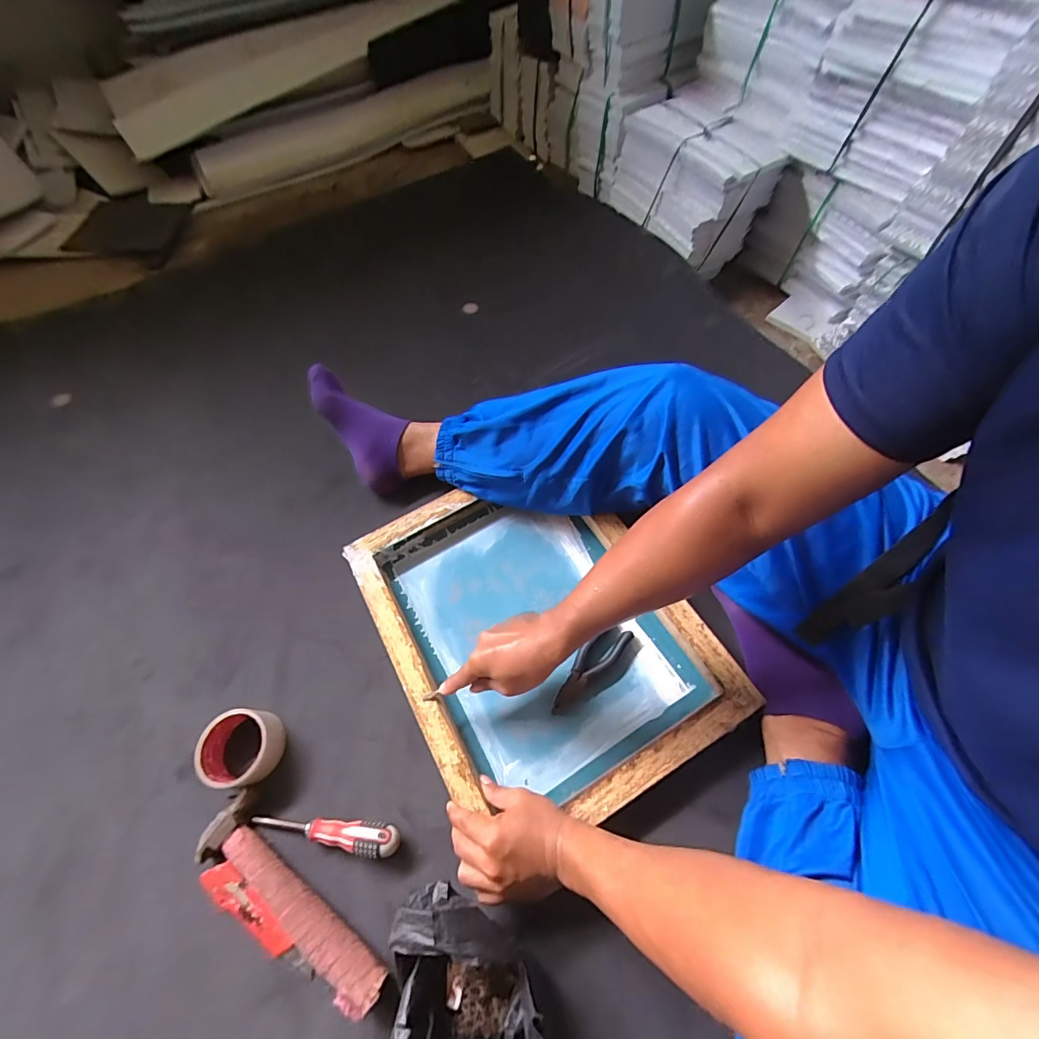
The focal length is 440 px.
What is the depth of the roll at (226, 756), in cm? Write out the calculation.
Opposite edges: (195, 748), (286, 748)
Real size parallel to the image plane ≈ 11.5 cm
Size in pixels = 286 - 195 = 91 px
Distance from the camera = focal length × real size / size in pixels = 440 × 11.5 / 91 = 55.6 cm
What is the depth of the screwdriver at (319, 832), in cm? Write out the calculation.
Opposite edges: (250, 822), (400, 845)
Real size parallel to the image plane ≈ 18.0 cm
Size in pixels = √((400 - 250)² + (845 - 822)²) = 152 px
Distance from the camera = focal length × real size / size in pixels = 440 × 18.0 / 152 = 52.1 cm
